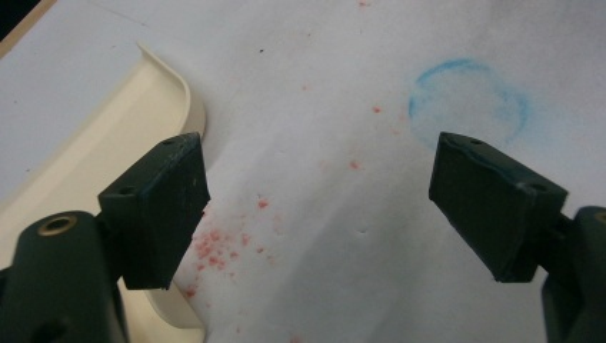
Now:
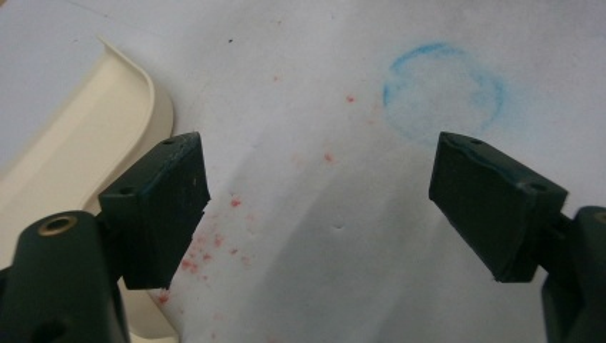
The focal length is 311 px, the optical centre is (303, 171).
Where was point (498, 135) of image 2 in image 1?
[521, 149]
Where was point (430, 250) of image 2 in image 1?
[452, 257]
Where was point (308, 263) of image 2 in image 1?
[332, 265]
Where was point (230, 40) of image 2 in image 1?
[261, 50]
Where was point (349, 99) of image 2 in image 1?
[375, 110]
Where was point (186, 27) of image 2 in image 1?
[219, 37]
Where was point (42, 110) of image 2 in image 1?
[80, 110]
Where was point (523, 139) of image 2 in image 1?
[547, 154]
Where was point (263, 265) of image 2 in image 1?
[288, 264]
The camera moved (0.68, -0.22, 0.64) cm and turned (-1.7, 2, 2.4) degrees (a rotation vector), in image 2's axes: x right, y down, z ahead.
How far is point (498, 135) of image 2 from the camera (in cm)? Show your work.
Match in image 1: (521, 149)
Lens distortion: small
Corrected for the turn = (521, 149) rotated by (1.7, -2, -2.4) degrees = (505, 132)
Parallax in x = 505 - 498 = 7 px, too small to triangulate
Depth by eye ≈ 11.5 cm
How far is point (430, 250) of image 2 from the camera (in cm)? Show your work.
Match in image 1: (452, 257)
Lens distortion: small
Corrected for the turn = (452, 257) rotated by (1.7, -2, -2.4) degrees = (441, 240)
Parallax in x = 441 - 430 = 11 px
Pixels from centre = 441 - 303 = 138 px
Depth = (focal length × move right - pixels from centre × move ahead) / parallax = (311 × 0.68 - 138 × 0.64) / 11 = (211.48 - 88.32) / 11 = 123.16 / 11 = 11.2 cm
